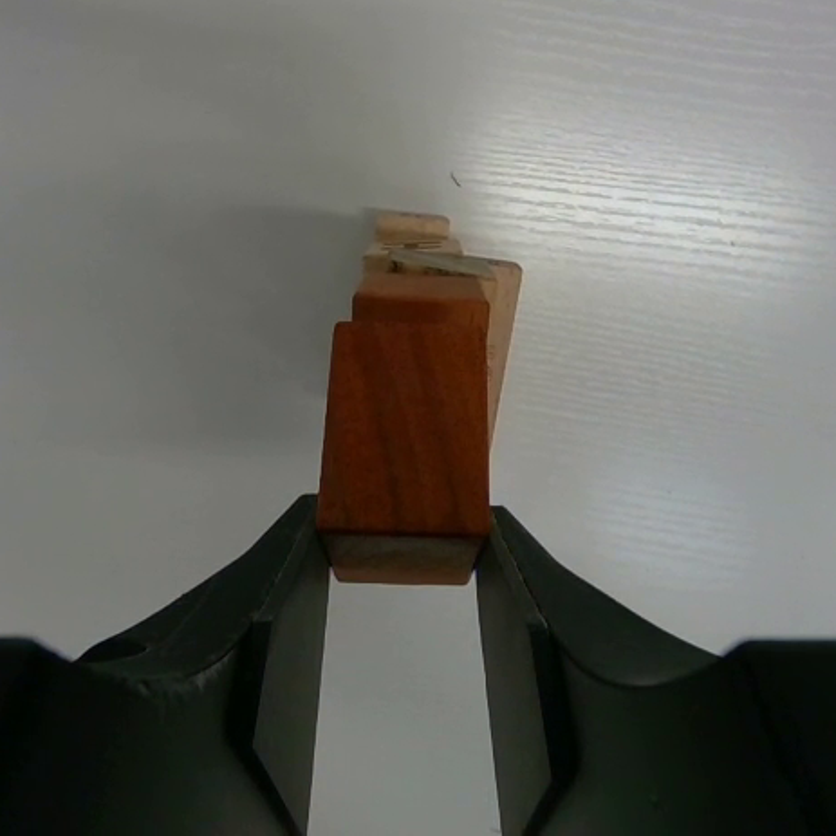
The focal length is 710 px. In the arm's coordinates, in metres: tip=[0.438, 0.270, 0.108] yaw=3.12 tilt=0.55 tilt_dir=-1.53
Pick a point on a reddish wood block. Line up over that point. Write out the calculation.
Reddish wood block: pixel (405, 515)
Where the gripper would land: (398, 514)
Offset right in the image ~ 0.003 m
Offset up in the image ~ 0.011 m
Image right, in the arm's axes = (cos(yaw), sin(yaw)) = (cos(3.12), sin(3.12)) = (-1.000, 0.022)
Image up, in the arm's axes = (-sin(yaw), cos(yaw)) = (-0.022, -1.000)
Move = offset right * image right + offset up * image up = 0.003 * (-1.000, 0.022) + 0.011 * (-0.022, -1.000) = (-0.003, -0.011) m
New position = tip + move = (0.438, 0.270) + (-0.003, -0.011) = (0.435, 0.259) m
Distance to move = sqrt((-0.003)**2 + (-0.011)**2) = 0.011 m
Lined up already (within 0.02 m)? 0.011 < 0.02, so yes
